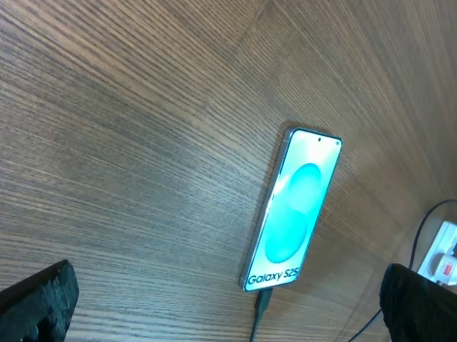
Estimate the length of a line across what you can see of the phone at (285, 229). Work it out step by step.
True size ≈ 14.3 cm
Edge pixels: (268, 286), (315, 132)
Apparent size = sqrt((315 - 268)^2 + (286 - 132)^2) = 161 px
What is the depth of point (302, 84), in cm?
23.9
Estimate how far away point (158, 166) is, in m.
0.188
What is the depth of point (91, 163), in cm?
16.4
